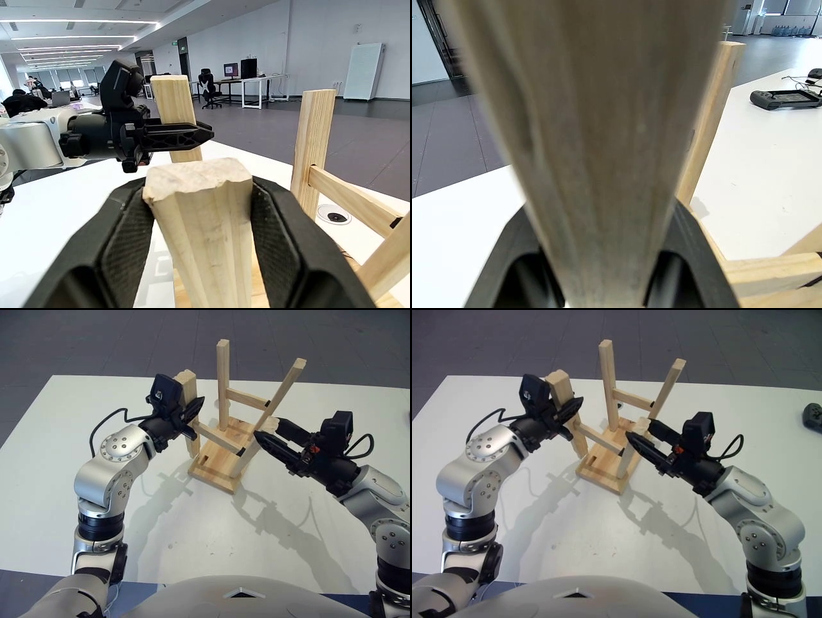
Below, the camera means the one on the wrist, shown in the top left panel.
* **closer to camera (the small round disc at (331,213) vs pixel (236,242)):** pixel (236,242)
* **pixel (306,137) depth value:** 21.6 cm
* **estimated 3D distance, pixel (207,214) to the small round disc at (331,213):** 37.6 cm
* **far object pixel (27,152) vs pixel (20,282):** pixel (20,282)
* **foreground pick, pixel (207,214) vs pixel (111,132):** pixel (207,214)
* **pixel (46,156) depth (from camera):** 19.6 cm
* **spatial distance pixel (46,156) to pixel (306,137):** 27.4 cm
